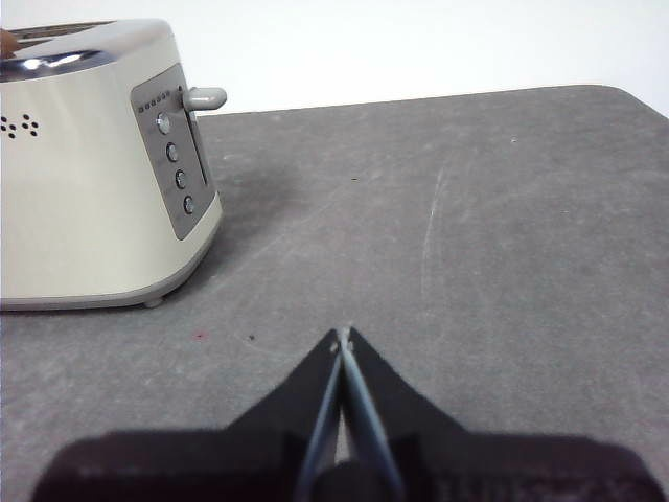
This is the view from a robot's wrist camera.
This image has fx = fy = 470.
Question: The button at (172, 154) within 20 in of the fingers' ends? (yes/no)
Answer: yes

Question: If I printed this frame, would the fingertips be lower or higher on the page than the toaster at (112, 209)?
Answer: lower

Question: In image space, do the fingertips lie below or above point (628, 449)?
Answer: above

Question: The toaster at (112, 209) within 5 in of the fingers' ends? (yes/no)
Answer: no

